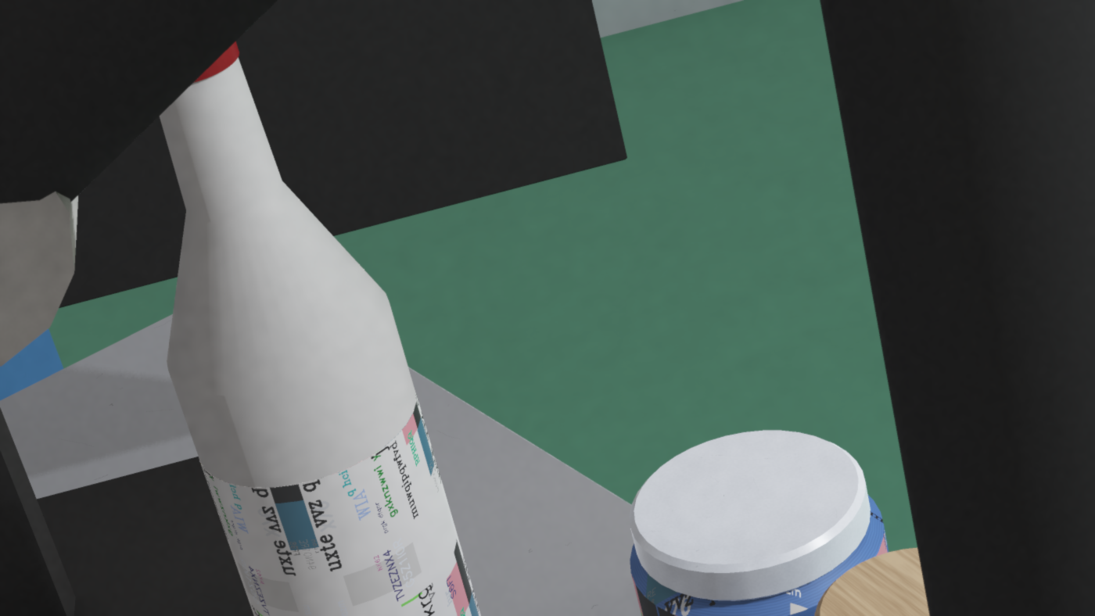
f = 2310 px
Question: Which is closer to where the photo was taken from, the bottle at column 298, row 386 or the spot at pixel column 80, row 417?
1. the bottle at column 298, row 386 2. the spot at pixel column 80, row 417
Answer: 1

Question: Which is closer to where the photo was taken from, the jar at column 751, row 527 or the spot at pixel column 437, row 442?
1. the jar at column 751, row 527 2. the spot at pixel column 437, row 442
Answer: 1

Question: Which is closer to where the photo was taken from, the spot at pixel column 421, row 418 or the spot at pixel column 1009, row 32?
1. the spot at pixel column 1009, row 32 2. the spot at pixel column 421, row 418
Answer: 1

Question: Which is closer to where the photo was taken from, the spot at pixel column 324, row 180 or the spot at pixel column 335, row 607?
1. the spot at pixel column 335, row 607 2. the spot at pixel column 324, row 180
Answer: 1

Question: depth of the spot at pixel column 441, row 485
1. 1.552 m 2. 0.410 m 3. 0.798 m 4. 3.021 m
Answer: 3

